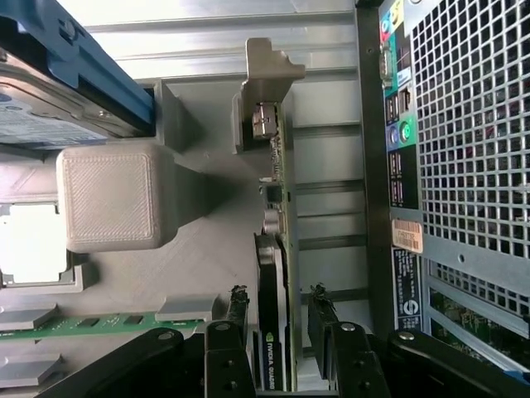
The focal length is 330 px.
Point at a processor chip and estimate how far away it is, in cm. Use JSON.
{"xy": [29, 240], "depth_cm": 20.6}
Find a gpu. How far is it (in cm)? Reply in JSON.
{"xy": [272, 265], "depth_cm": 15.3}
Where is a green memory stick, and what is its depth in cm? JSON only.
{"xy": [84, 325], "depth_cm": 20.8}
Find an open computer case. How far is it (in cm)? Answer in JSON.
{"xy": [464, 124], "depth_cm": 14.0}
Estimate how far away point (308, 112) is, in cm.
23.2
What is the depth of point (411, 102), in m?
0.180
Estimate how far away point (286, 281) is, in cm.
15.3
